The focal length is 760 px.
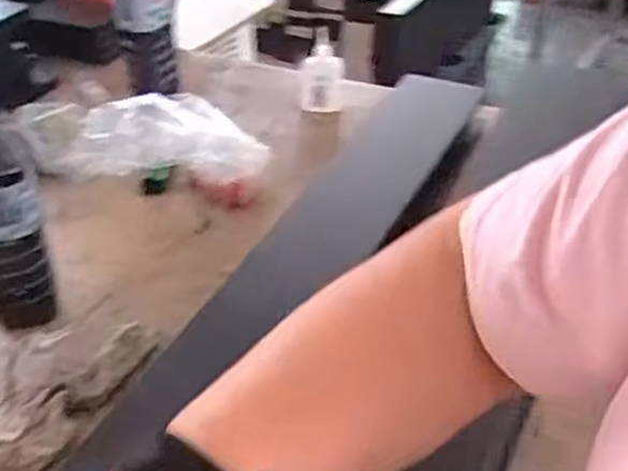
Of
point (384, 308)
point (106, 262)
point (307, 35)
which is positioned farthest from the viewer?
point (307, 35)

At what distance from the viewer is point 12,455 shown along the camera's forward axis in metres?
0.503

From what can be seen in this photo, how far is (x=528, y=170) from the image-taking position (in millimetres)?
327

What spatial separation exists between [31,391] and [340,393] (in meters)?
0.319

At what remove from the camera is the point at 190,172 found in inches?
30.36

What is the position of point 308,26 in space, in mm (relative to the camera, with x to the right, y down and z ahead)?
(-21, -618, 2271)

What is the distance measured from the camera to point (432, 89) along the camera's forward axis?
34.61 inches

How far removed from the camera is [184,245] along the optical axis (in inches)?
28.57

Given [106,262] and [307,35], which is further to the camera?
[307,35]

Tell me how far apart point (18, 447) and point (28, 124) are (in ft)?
1.299

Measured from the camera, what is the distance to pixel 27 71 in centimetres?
96.4

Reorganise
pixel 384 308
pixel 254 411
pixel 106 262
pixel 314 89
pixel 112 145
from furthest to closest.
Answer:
1. pixel 314 89
2. pixel 112 145
3. pixel 106 262
4. pixel 384 308
5. pixel 254 411

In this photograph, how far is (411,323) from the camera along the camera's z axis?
34.6cm

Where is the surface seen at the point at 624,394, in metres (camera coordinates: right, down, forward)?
(0.100, 0.052, 0.264)

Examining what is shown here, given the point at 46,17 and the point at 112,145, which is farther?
the point at 46,17

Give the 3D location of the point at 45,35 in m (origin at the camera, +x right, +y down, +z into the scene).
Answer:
(-0.367, -0.275, 1.004)

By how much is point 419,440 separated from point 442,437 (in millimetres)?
11

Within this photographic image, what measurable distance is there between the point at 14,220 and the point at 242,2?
1.273 meters

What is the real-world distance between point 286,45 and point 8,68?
4.795 feet

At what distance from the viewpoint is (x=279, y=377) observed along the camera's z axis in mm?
314

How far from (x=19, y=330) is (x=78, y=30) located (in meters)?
0.532

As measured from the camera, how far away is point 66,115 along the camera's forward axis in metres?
0.788

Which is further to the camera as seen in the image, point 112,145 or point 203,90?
point 203,90
